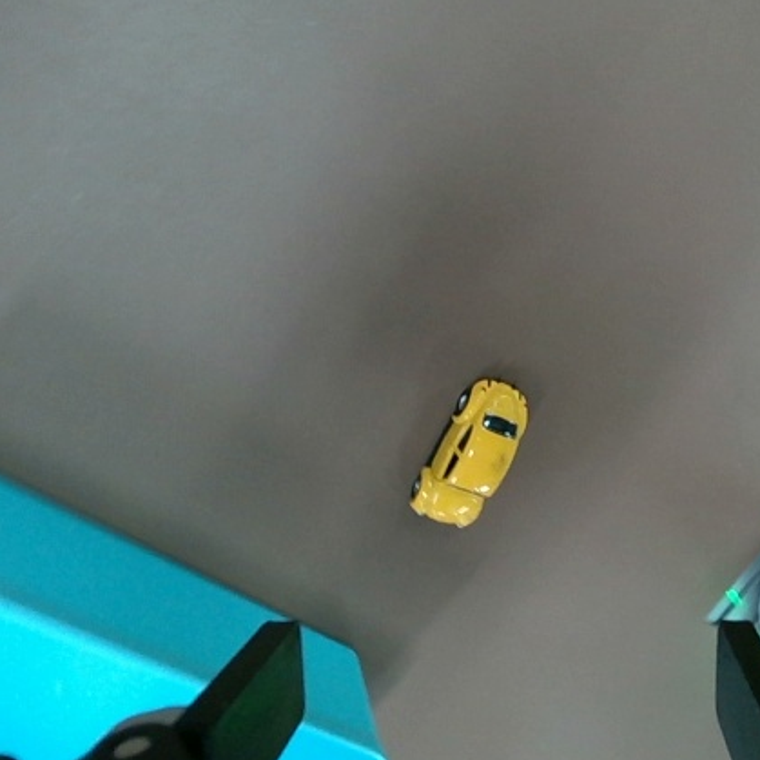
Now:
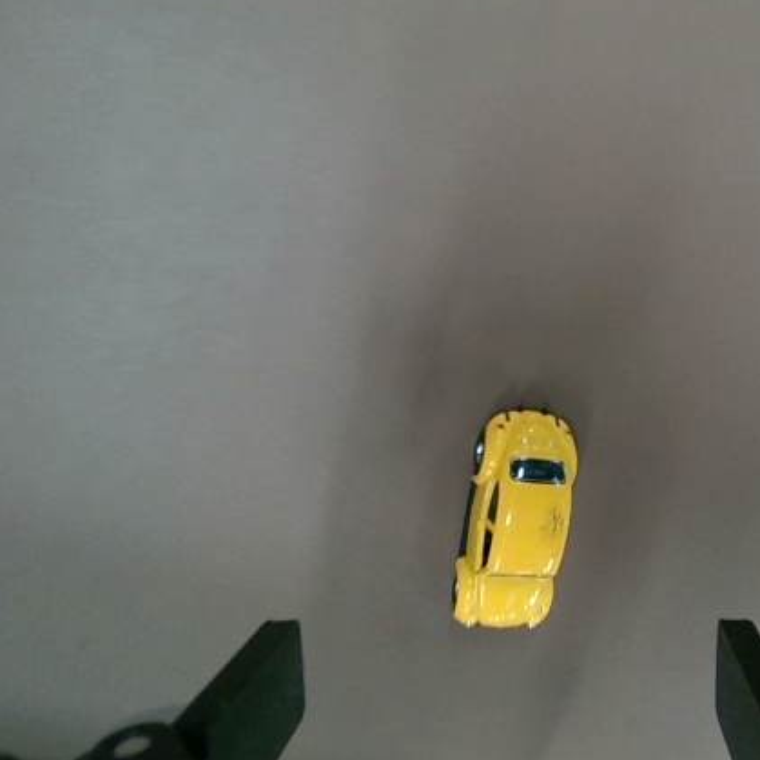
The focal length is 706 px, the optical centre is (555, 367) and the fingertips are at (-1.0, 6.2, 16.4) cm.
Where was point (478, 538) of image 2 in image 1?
[446, 458]
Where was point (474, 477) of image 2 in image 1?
[454, 417]
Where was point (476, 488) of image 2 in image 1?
[453, 424]
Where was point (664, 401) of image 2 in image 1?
[594, 402]
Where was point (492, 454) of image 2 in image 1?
[472, 405]
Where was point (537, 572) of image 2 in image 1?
[477, 491]
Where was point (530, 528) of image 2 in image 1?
[484, 462]
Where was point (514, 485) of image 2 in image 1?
[482, 430]
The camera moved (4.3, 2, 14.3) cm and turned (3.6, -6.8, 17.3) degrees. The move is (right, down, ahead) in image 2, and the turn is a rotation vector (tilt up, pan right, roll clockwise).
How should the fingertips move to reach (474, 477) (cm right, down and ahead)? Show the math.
Same point in image 1: (454, 417)
Lens distortion: small
With the camera's turn undone = (454, 417) rotated by (-3.6, 6.8, -17.3) degrees = (563, 476)
Parallax in x = 563 - 474 = 89 px
Pixels from centre = 563 - 555 = 8 px
Depth = (focal length · move right - pixels from centre · move ahead) / parallax = (706 · 4.3 - 8 · 14.3) / 89 = (3035.8 - 114.4) / 89 = 2921.4 / 89 = 32.8 cm
Right of the camera = (x - centre x) · depth / focal length = (474 - 555) · 32.8 / 706 = -3.8 cm
Down from the camera = (y - centre y) · depth / focal length = (477 - 367) · 32.8 / 706 = 5.1 cm
Offset = (right, down, depth) - fingertips = (-3.8, 5.1, 32.8) - (-1.0, 6.2, 16.4) = (-2.8, -1.1, 16.4) cm
Between the fingers? no
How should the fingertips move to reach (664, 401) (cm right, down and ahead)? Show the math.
Same point in image 1: (594, 402)
Lens distortion: small
With the camera's turn undone = (594, 402) rotated by (-3.6, 6.8, -17.3) degrees = (694, 421)
Parallax in x = 694 - 664 = 30 px
Pixels from centre = 694 - 555 = 139 px
Depth = (focal length · move right - pixels from centre · move ahead) / parallax = (706 · 4.3 - 139 · 14.3) / 30 = (3035.8 - 1987.7) / 30 = 1048.1 / 30 = 34.9 cm
Right of the camera = (x - centre x) · depth / focal length = (664 - 555) · 34.9 / 706 = 5.4 cm
Down from the camera = (y - centre y) · depth / focal length = (401 - 367) · 34.9 / 706 = 1.7 cm
Offset = (right, down, depth) - fingertips = (5.4, 1.7, 34.9) - (-1.0, 6.2, 16.4) = (6.4, -4.5, 18.5) cm
Between the fingers? no
